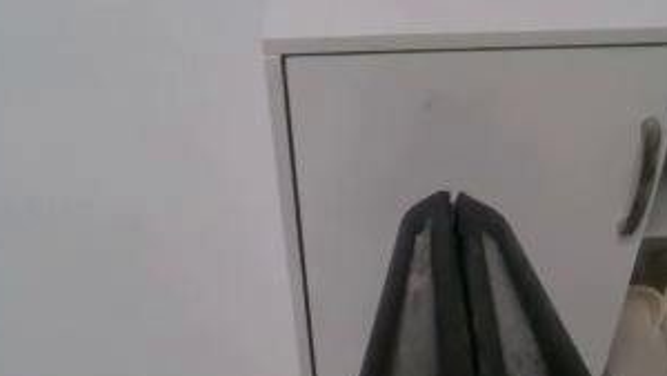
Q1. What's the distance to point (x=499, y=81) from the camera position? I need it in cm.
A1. Approximately 43.2 centimetres.

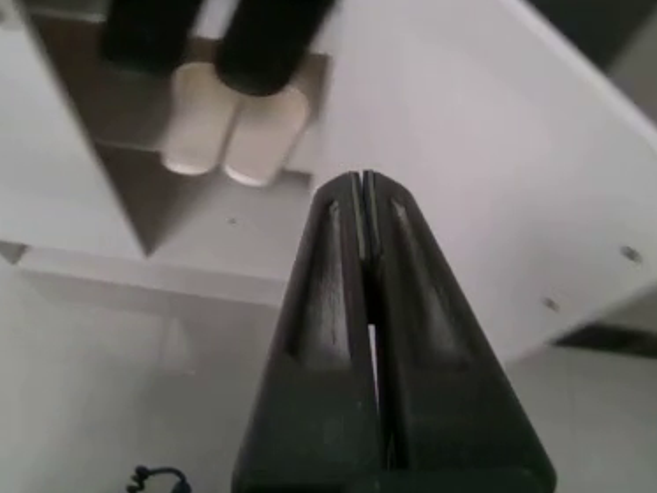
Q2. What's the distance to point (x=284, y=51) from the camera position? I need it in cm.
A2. Approximately 52.5 centimetres.

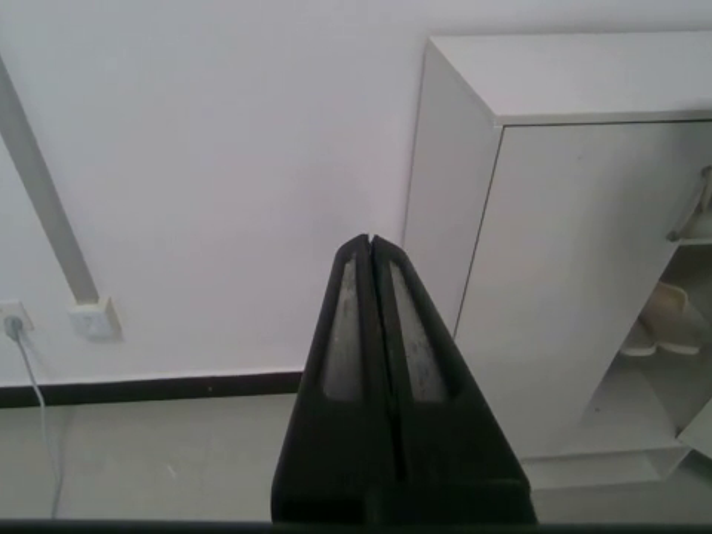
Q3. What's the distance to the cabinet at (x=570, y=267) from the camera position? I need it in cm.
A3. Approximately 57.3 centimetres.

